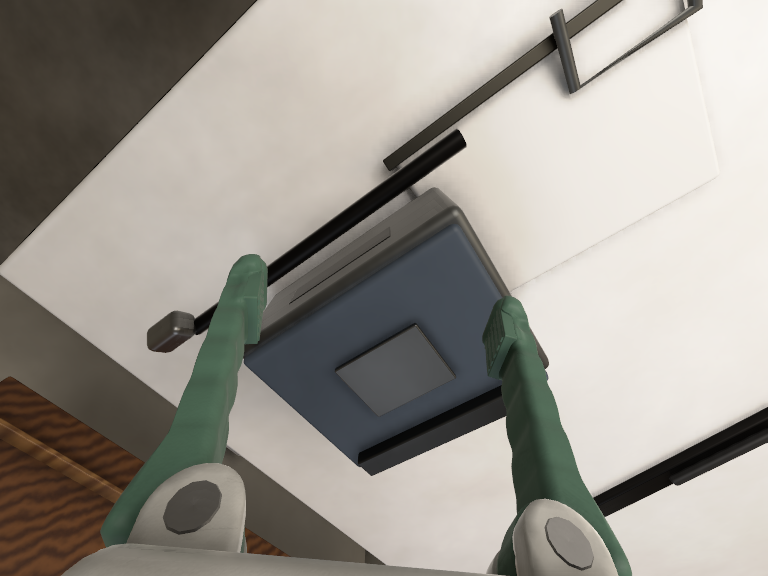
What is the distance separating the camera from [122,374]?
1.395 metres

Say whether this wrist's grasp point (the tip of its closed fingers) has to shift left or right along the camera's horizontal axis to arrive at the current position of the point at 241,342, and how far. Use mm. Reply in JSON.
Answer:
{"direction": "left", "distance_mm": 53}

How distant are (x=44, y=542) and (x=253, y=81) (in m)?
0.906

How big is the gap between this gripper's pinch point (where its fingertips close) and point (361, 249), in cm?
17.4

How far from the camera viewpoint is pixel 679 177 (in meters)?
0.375

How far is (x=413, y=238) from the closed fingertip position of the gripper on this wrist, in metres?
0.119

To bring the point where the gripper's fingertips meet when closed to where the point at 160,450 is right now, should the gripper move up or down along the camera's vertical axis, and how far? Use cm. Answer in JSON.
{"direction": "down", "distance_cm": 2.9}

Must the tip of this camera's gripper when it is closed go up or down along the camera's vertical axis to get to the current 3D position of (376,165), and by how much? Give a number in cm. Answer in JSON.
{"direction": "up", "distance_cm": 15.9}

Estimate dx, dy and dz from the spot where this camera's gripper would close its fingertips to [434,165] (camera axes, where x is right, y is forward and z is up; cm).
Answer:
(4.6, 9.2, 11.3)

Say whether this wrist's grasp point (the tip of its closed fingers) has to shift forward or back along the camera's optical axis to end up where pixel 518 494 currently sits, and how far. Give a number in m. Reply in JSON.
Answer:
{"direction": "back", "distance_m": 0.083}

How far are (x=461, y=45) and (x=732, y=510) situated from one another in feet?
3.568

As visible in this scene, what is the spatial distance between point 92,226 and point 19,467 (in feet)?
1.903

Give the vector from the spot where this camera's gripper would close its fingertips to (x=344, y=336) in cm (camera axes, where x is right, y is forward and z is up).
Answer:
(-3.7, 13.1, -4.1)

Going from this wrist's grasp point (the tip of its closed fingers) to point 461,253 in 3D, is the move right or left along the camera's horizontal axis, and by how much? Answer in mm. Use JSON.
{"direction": "right", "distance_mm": 69}

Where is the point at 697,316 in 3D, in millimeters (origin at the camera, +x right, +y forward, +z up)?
(481, 475, -44)

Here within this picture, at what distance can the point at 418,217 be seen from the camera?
1.006ft

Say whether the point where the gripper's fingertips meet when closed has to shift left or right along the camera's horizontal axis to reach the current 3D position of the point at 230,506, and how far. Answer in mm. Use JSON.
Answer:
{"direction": "left", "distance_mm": 28}

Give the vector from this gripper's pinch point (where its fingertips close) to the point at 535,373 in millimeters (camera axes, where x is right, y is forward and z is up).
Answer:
(61, -55, -27)

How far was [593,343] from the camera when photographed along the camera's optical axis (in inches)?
19.55

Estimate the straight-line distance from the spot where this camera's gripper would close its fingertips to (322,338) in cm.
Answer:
15.1
